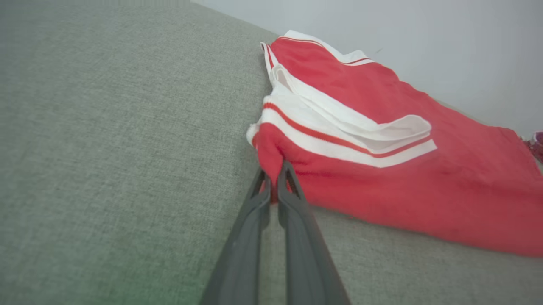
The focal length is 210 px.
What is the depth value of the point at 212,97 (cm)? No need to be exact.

16 centimeters.

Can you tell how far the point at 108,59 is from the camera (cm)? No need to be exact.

15 centimeters.

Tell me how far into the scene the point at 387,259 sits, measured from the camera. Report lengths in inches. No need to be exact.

5 inches.

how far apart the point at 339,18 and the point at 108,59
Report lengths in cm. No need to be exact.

47 centimeters.

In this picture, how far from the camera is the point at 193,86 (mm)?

159 millimeters.

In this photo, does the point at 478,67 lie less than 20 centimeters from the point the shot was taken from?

No.

